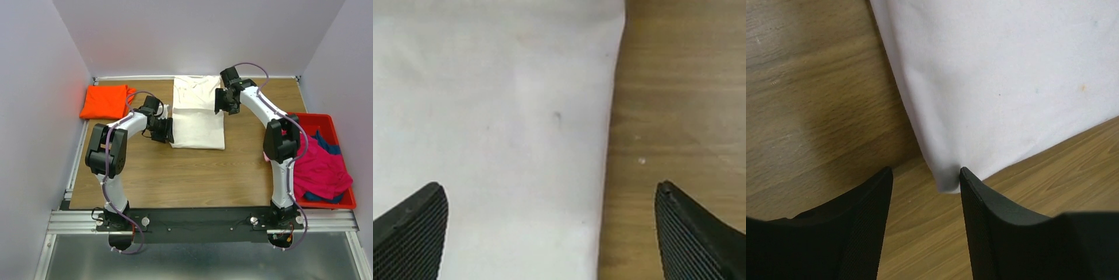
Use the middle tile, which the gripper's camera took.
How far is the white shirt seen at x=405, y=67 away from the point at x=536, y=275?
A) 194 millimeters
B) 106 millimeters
B)
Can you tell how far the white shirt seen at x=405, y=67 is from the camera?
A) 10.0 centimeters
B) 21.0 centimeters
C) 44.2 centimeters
B)
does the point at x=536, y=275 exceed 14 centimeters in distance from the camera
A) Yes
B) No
A)
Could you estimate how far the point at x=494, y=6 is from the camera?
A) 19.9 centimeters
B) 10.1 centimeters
A)
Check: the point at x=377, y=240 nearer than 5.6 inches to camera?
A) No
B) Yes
B)
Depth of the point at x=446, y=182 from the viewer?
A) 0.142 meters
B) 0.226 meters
B)
